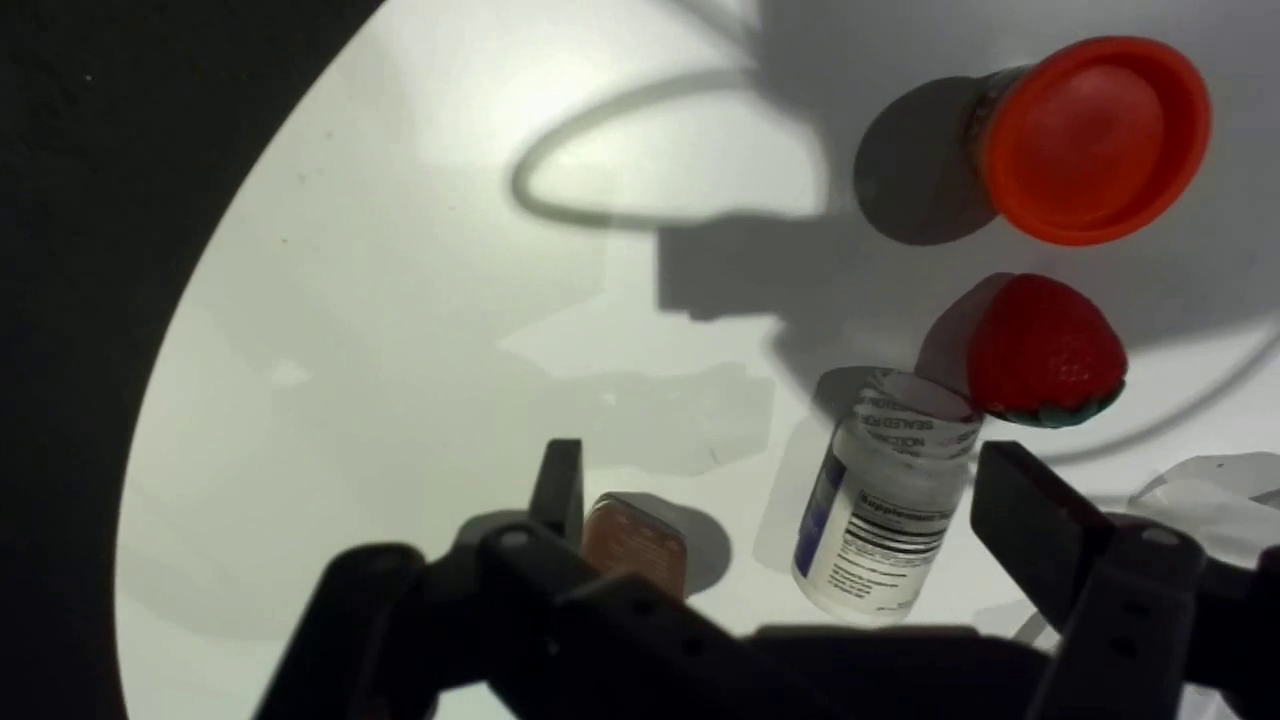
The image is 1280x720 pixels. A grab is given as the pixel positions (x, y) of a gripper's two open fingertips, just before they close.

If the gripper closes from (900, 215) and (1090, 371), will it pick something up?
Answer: No

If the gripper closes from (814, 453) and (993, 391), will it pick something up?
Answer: No

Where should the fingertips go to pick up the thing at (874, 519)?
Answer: [[827, 377], [972, 468]]

